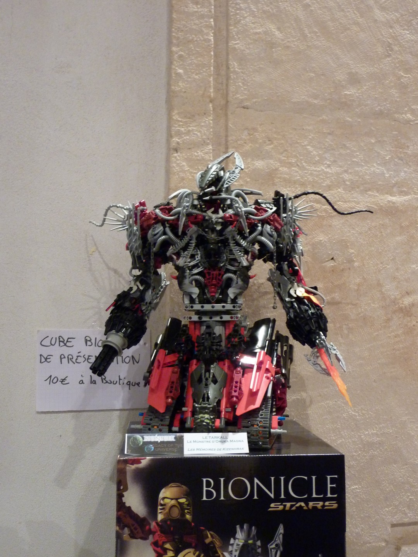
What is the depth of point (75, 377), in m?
1.057
